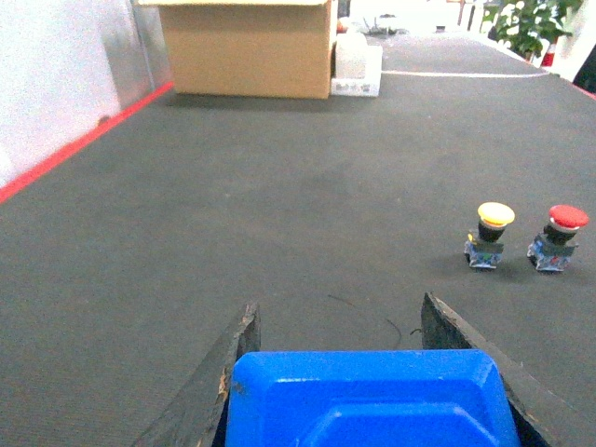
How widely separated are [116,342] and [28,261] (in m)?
0.220

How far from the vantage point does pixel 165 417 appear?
0.207 ft

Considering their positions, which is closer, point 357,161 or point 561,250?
point 561,250

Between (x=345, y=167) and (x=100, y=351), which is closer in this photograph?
(x=100, y=351)

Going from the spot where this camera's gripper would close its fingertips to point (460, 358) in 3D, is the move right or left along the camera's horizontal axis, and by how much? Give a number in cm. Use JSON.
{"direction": "right", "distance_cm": 2.1}

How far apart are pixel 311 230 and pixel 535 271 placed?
0.293 m

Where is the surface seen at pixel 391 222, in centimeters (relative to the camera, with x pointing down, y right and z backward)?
(-1.7, 12.5, -56.5)

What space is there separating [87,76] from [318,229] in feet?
2.400

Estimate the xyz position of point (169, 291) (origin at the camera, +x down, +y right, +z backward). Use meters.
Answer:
(0.070, -0.165, -0.449)

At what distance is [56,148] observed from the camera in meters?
0.812

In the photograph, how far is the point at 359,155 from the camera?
2.530ft

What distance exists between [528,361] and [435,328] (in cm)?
34.9

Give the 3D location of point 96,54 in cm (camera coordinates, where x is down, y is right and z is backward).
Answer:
(-43.7, -51.5, -91.0)

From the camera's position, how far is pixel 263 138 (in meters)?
0.842

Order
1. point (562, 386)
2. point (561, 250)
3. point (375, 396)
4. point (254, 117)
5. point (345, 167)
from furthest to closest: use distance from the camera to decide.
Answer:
point (254, 117) → point (345, 167) → point (561, 250) → point (562, 386) → point (375, 396)

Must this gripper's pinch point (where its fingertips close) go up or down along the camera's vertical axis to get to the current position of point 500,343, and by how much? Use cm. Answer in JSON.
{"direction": "down", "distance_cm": 8.9}

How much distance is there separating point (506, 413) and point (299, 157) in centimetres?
72.1

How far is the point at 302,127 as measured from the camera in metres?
0.896

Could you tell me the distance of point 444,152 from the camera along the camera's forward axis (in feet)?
2.563

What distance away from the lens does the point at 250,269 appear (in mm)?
481

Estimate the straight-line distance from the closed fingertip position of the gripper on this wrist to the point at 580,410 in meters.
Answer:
0.344

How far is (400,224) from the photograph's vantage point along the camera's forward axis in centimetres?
55.7

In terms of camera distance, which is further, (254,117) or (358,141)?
(254,117)

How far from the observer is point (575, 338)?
38.7 centimetres

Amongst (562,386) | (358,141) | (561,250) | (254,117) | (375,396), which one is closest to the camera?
(375,396)

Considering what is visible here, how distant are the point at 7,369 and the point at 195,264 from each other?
21.3 centimetres

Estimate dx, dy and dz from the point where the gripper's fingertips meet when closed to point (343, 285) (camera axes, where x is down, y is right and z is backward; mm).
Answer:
(40, 33, -353)
